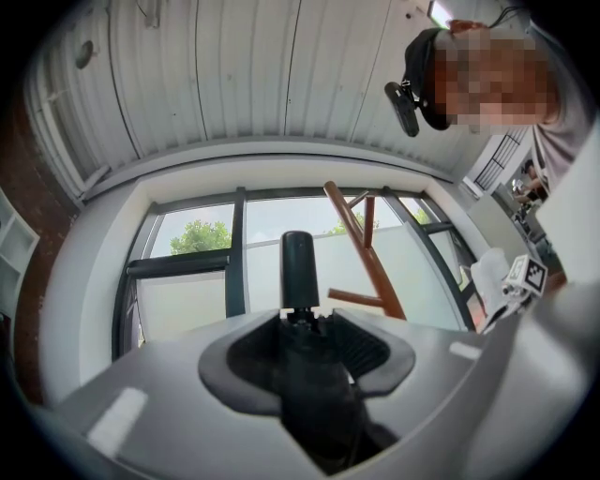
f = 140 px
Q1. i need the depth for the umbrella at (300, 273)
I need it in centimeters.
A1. 10.6 centimeters or so.

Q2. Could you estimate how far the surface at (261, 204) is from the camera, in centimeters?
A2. Roughly 127.9 centimeters.

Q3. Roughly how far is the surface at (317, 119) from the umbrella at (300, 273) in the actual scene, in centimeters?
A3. The distance is about 154.3 centimeters.

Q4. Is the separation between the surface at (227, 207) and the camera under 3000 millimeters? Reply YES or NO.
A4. YES

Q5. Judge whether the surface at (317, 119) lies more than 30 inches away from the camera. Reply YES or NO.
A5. YES

